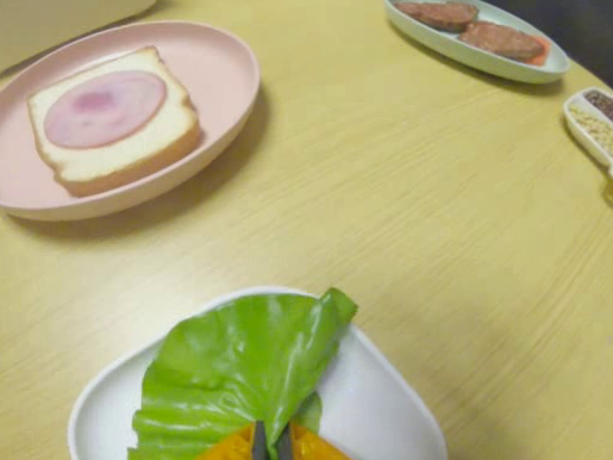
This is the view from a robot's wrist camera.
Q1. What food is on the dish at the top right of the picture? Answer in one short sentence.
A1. It looks like brown pieces of cooked meat, such as patties.

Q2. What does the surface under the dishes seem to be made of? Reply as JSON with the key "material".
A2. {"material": "wood"}

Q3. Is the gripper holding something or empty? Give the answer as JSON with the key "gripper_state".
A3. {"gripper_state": "holding something"}

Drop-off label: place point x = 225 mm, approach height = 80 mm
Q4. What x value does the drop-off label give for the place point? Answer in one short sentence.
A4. The place point's x value is 225 mm.

Q5. How far off is pixel 387,82 from whoever took this picture? Use a full sentence.
A5. The camera sees pixel 387,82 at a depth of 11.2 inches.

